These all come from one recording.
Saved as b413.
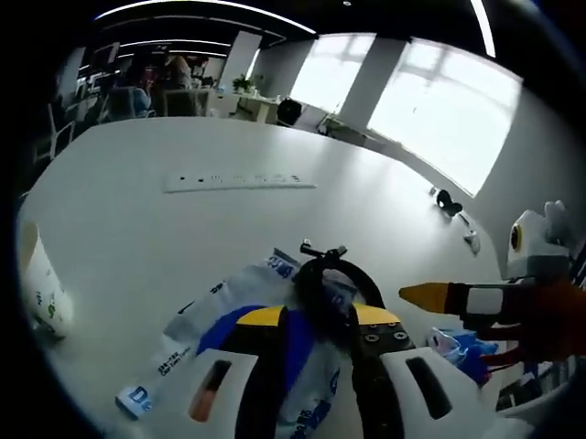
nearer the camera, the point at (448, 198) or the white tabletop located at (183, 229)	white tabletop located at (183, 229)
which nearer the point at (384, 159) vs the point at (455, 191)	point at (384, 159)
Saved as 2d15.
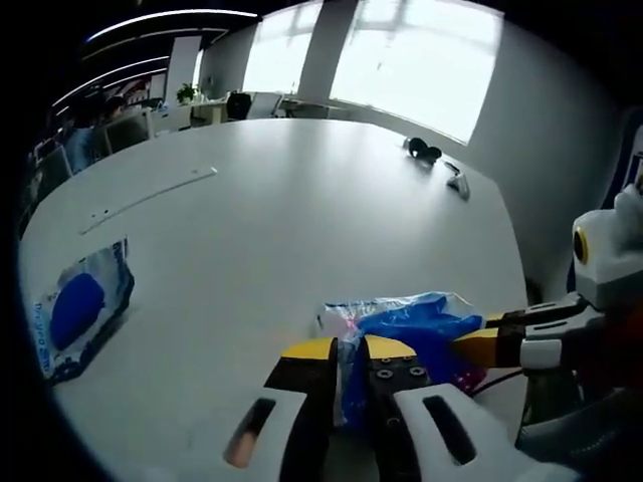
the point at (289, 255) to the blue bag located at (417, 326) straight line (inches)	5.7
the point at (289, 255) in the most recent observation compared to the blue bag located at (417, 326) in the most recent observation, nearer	blue bag located at (417, 326) in the most recent observation
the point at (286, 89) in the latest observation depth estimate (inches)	99.3
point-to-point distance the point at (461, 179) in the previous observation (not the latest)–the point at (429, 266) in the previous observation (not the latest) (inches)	81.7
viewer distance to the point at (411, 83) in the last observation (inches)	65.2
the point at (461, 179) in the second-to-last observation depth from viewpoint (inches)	65.5
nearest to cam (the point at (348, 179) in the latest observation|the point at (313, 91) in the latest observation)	point at (348, 179) in the latest observation
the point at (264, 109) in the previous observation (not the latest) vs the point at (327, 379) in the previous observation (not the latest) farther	point at (264, 109) in the previous observation (not the latest)
